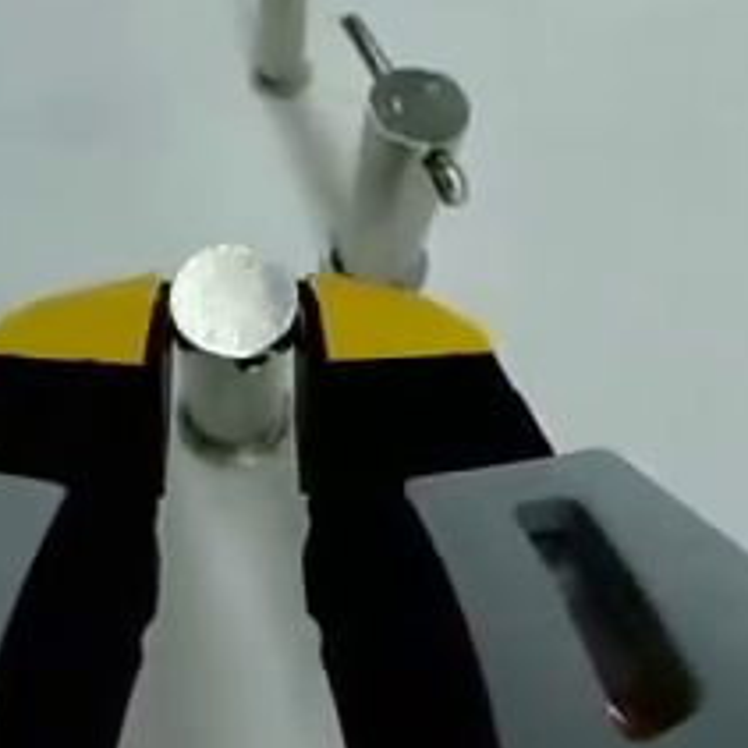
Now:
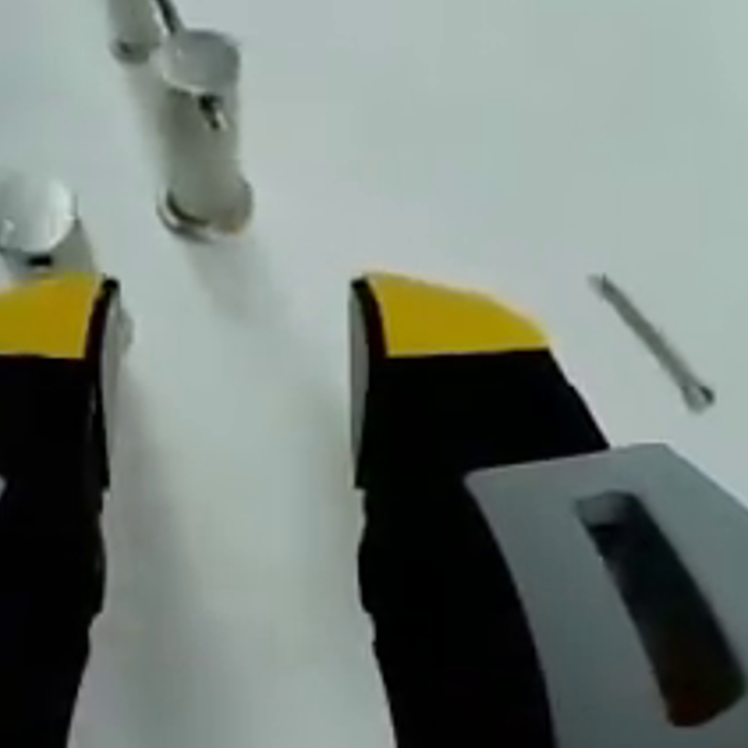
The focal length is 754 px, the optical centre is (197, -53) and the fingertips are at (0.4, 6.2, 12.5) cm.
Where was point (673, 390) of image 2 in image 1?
out of view
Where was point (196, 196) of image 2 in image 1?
[370, 259]
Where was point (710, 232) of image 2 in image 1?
out of view
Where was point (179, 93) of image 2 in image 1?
[396, 147]
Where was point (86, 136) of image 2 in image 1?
[214, 174]
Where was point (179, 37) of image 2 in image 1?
[389, 79]
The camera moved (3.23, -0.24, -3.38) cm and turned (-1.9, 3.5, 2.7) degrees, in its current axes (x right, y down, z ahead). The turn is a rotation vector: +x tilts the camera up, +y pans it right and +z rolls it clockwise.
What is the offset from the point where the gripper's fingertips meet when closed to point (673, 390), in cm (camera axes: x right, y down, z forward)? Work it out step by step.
Match in image 1: out of view, so can't triangulate
Estimated depth ≈ 14.6 cm
Right of the camera ≈ 12.8 cm
Down from the camera ≈ 11.9 cm
From the fingertips = (right, down, depth) - fingertips = (12.8, 11.9, 14.6) - (0.4, 6.2, 12.5) = (12.4, 5.7, 2.1) cm
Between the fingers? no
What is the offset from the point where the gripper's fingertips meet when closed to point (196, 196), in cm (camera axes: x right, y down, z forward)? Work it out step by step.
Match in image 1: (370, 259)
Lens distortion: too large to triangulate
Estimated depth ≈ 18.8 cm
Right of the camera ≈ 0.0 cm
Down from the camera ≈ 6.5 cm
From the fingertips = (right, down, depth) - fingertips = (0.0, 6.5, 18.8) - (0.4, 6.2, 12.5) = (-0.4, 0.3, 6.3) cm
Between the fingers? no
